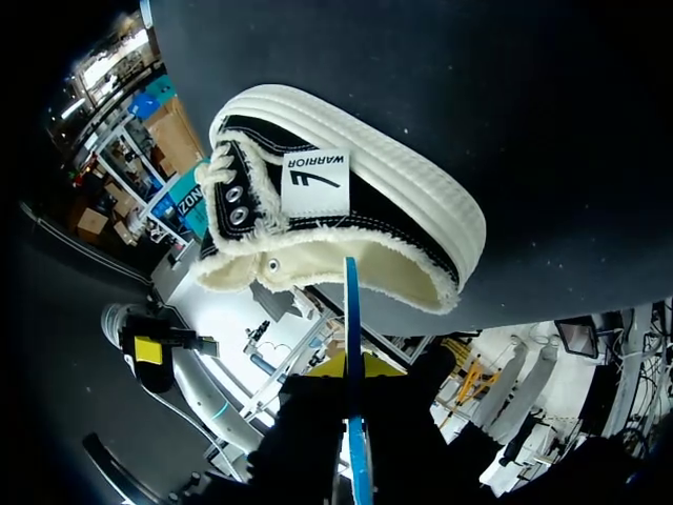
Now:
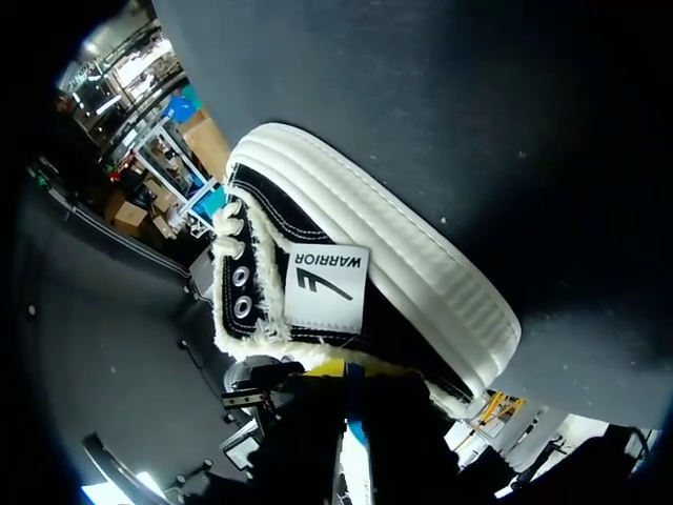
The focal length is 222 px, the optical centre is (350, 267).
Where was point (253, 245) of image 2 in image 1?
[247, 166]
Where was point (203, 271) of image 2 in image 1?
[165, 277]
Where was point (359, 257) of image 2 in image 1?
[341, 155]
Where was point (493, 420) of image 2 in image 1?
[469, 400]
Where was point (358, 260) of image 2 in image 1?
[341, 157]
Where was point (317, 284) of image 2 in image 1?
[308, 179]
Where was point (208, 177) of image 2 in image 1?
[167, 178]
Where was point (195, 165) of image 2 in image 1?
[153, 166]
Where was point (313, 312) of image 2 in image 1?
[307, 203]
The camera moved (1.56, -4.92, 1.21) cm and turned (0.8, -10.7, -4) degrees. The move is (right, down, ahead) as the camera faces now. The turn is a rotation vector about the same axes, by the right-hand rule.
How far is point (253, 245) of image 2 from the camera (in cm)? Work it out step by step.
Match in image 1: (247, 166)
Lens distortion: too large to triangulate
Depth by eye ≈ 11.0 cm
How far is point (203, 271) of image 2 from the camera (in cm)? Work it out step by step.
Match in image 1: (165, 277)
Lens distortion: too large to triangulate
Depth by eye ≈ 288.8 cm
